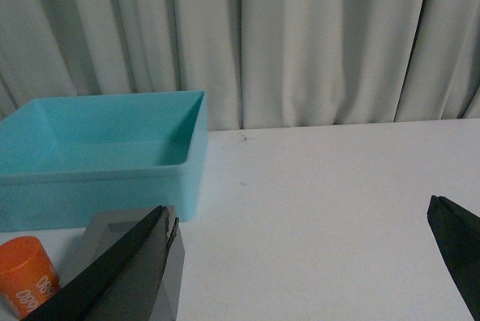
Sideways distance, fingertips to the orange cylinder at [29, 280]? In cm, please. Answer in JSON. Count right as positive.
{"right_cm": -23.5}
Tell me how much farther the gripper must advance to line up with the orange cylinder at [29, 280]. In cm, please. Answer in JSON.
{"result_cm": 12.4}
